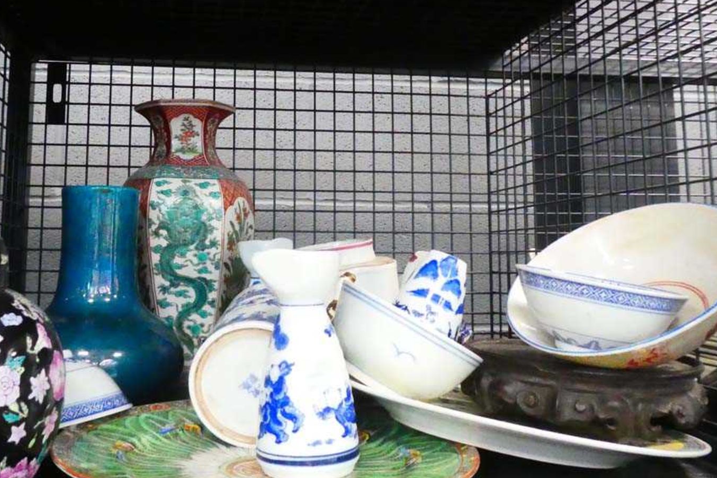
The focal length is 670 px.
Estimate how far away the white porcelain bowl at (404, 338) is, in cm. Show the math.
Edges: (340, 286), (478, 366)
Actual span ≈ 12.4 cm
Span in the image = sqrt((478 - 340)^2 + (366 - 286)^2) = 160 px
Depth = focal length * actual span / span in the image = 670 * 12.4 / 160 = 51.9 cm
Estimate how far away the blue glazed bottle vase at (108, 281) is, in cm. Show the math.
Edges: (73, 185), (136, 403)
Actual span ≈ 24.1 cm
Span in the image = sqrt((136 - 73)^2 + (403 - 185)^2) = 227 px
Depth = focal length * actual span / span in the image = 670 * 24.1 / 227 = 71.1 cm
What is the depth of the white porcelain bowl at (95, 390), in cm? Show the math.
Edges: (62, 404), (132, 404)
Actual span ≈ 5.9 cm
Span in the image = 132 - 62 = 70 px
Depth = focal length * actual span / span in the image = 670 * 5.9 / 70 = 56.5 cm
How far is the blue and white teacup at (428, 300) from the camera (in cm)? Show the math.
Edges: (435, 249), (435, 331)
Actual span ≈ 7.1 cm
Span in the image = 331 - 249 = 82 px
Depth = focal length * actual span / span in the image = 670 * 7.1 / 82 = 58.0 cm
